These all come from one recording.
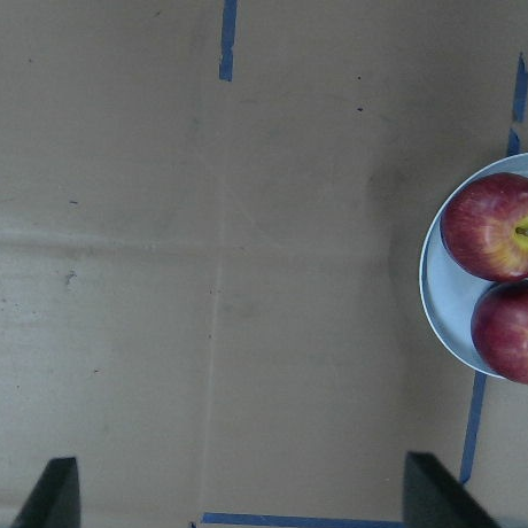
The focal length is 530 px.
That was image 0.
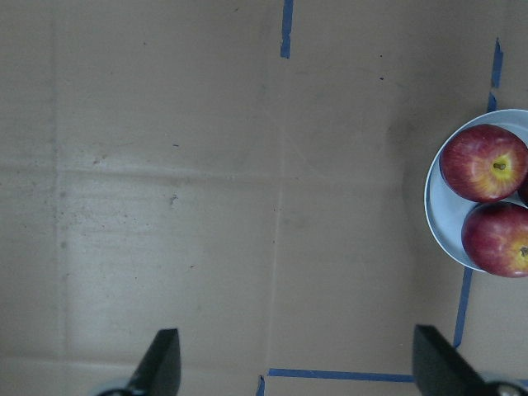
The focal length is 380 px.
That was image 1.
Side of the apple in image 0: right.
